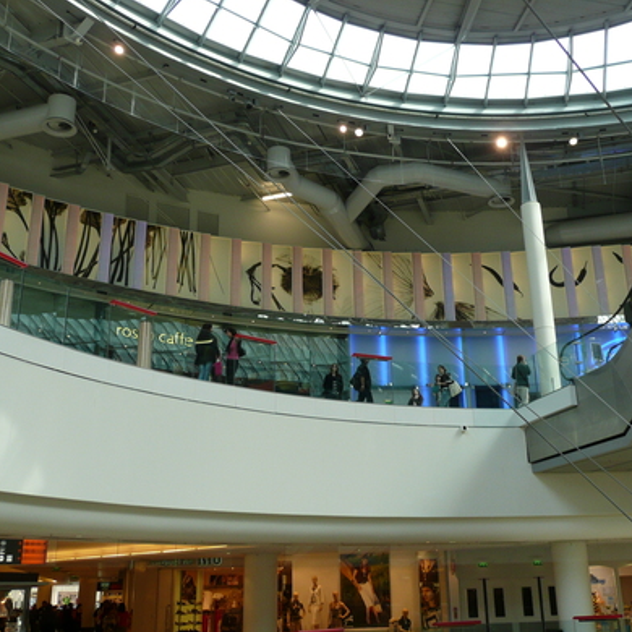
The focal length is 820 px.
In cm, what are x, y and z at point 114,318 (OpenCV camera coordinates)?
(-360, 4, 1482)

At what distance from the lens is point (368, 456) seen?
17.0 m

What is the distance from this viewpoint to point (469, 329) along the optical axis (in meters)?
26.4

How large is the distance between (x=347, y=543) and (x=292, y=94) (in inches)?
425

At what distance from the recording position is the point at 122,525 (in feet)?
47.0

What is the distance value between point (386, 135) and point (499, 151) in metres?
3.65

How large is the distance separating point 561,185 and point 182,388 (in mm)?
16123

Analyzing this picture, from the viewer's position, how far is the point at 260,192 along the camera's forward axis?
26600 millimetres

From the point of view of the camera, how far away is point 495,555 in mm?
23903

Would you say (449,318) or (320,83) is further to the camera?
(449,318)

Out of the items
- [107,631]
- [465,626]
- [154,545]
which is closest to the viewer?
[465,626]

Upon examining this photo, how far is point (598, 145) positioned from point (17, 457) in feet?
55.9

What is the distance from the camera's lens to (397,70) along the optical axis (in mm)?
21373

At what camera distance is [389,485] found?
1696cm

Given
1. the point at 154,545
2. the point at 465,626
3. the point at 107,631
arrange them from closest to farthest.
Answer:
the point at 465,626
the point at 154,545
the point at 107,631

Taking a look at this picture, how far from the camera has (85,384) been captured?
45.1ft

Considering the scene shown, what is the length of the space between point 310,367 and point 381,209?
39.3 ft

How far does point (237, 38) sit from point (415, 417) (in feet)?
32.3

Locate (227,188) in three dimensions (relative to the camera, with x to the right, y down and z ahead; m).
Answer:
(-2.90, -4.19, 26.97)

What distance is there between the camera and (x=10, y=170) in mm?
23363

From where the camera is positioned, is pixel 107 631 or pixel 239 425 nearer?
pixel 239 425

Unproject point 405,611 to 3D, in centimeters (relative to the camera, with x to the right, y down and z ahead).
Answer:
(253, 827, 2318)

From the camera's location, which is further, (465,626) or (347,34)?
(347,34)
